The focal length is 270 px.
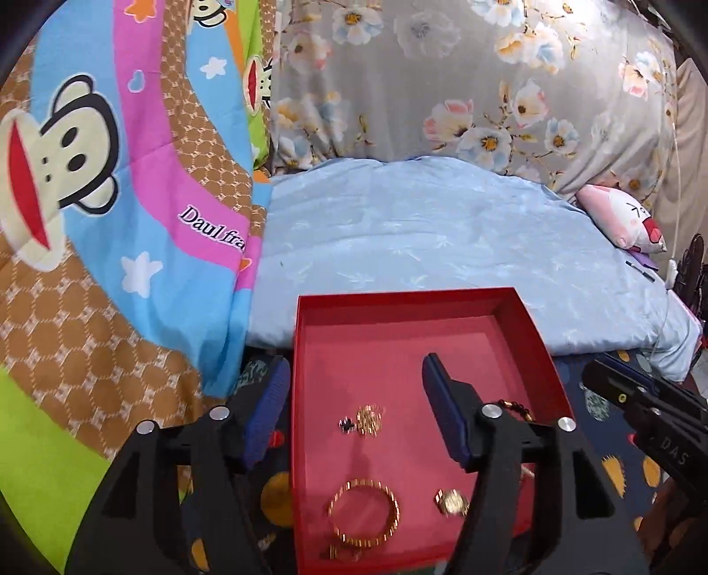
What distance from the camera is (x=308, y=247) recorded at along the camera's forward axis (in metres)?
0.421

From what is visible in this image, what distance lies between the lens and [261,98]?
617 millimetres

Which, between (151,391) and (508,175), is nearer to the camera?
(151,391)

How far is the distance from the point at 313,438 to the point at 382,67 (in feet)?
3.224

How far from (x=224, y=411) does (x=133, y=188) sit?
1.145 ft

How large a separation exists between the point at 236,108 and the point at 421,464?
2.197 feet

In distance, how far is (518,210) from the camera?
27.53 inches

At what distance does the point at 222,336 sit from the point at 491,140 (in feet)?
3.389

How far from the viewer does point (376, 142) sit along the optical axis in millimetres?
885

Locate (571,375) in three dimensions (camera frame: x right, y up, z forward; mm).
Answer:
(294, -119, 268)

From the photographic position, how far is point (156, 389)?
195 millimetres

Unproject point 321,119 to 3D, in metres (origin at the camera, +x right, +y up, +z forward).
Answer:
(-0.116, 0.596, 0.826)

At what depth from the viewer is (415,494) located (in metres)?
0.172

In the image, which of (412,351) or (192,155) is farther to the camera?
(192,155)

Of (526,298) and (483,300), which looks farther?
(526,298)

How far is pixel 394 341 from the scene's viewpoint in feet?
0.920

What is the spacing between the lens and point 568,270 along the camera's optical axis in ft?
1.428

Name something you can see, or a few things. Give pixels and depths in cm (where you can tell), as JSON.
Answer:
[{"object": "rainbow-striped monkey blanket", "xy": [110, 186]}, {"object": "gold bangle", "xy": [363, 513]}, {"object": "red tray", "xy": [534, 337], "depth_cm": 23.6}]
